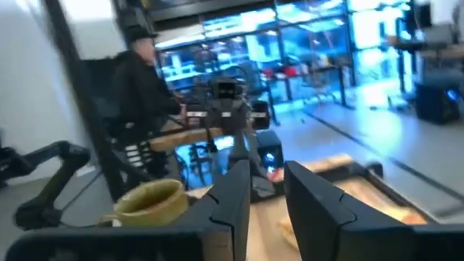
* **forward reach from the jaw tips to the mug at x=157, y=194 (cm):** 27.0
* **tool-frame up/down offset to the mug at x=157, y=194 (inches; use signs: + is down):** 7.9
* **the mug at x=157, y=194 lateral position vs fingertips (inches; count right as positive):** -6.5
